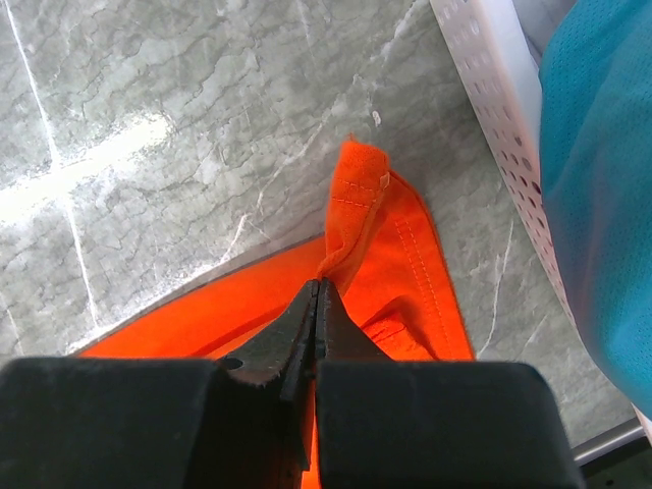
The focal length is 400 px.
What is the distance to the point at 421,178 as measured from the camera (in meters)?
0.21

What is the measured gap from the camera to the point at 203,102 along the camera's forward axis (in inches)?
7.41

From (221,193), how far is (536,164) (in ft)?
0.47

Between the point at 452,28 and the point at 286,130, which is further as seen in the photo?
the point at 286,130

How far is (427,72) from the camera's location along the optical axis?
199 mm

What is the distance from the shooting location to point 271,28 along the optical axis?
0.18m

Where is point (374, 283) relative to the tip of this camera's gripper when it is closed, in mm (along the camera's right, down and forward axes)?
(28, 5, 77)

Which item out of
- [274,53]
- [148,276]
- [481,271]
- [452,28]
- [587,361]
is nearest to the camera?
[452,28]

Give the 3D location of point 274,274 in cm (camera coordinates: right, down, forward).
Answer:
(-3.2, 1.7, 21.4)

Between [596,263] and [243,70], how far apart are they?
0.536ft

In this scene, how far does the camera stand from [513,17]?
0.370 feet

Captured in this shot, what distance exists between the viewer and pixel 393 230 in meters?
0.22

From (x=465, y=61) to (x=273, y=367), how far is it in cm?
15.7

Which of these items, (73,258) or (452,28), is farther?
(73,258)

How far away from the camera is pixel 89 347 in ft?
0.71

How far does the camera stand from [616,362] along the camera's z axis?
10.6 centimetres

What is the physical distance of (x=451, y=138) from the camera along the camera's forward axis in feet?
0.69

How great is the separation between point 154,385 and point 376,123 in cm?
18.9

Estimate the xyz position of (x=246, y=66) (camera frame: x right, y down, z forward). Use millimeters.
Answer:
(-41, -82, 186)

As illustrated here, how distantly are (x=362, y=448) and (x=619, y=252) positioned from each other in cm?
8.8

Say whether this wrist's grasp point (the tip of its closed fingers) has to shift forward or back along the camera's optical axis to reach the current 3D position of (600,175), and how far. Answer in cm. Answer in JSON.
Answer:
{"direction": "back", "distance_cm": 5.6}

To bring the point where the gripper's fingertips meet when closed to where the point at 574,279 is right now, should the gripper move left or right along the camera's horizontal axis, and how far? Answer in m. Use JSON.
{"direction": "right", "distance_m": 0.075}

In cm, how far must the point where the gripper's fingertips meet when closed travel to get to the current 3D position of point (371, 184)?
4.9

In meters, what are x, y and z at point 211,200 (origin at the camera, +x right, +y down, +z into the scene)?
(-0.062, -0.021, 0.202)

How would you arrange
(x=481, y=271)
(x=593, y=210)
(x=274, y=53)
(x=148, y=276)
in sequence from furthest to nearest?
(x=481, y=271) > (x=148, y=276) > (x=274, y=53) > (x=593, y=210)

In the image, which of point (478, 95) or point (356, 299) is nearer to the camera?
point (478, 95)

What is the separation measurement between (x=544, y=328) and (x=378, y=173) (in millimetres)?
172
